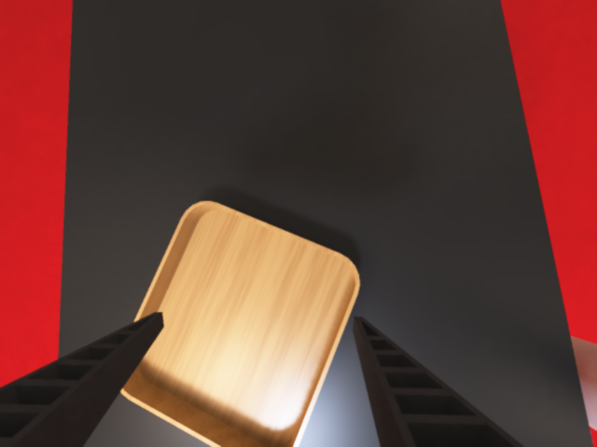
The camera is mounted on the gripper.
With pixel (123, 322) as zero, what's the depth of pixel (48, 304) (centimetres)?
Roughly 93.0cm

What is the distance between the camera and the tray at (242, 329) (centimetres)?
Roughly 27.3cm

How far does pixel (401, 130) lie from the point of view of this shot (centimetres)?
Roughly 28.5cm

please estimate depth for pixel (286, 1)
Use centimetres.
Roughly 32.0cm

